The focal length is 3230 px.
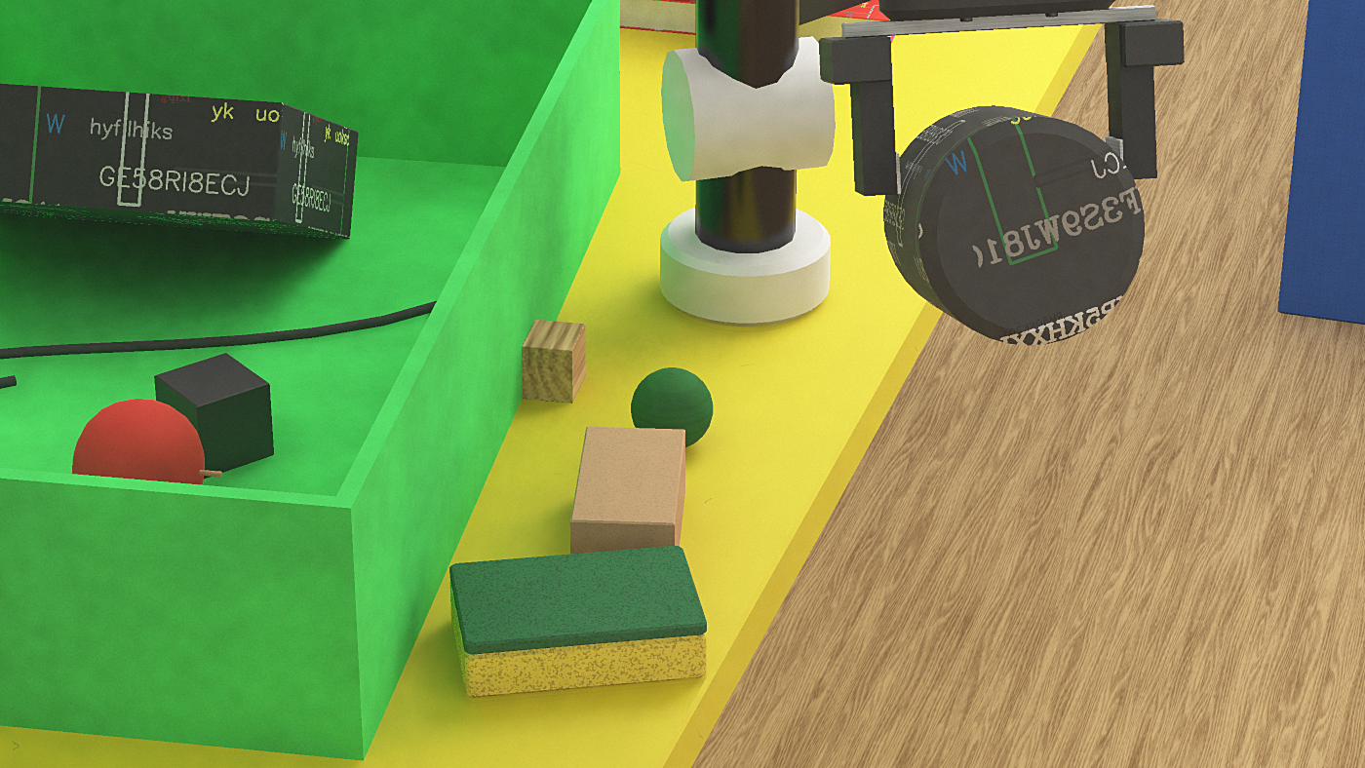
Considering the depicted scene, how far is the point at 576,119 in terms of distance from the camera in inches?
67.00

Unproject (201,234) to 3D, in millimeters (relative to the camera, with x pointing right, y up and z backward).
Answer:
(-264, 82, -1773)

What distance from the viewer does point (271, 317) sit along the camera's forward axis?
168.4cm

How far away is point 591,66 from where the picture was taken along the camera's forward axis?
1.733 m

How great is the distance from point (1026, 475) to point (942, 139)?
2.075 meters

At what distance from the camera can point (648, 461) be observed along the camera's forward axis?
4.861ft

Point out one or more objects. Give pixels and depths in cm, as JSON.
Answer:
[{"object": "sponge", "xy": [577, 621], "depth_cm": 137.3}, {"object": "box", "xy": [629, 489], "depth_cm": 145.8}]

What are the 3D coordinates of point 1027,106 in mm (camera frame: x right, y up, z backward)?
(207, 167, -1945)

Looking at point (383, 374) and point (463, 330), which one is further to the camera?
point (383, 374)

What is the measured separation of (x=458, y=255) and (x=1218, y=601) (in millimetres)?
1528

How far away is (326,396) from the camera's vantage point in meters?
1.607

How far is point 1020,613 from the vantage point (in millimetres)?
3090

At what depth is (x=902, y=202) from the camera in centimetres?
128.7

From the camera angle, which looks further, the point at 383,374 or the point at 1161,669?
the point at 1161,669

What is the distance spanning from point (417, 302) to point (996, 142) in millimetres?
531

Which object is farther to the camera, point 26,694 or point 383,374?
point 383,374

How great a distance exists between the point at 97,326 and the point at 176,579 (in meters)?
0.398

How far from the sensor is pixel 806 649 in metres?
3.032
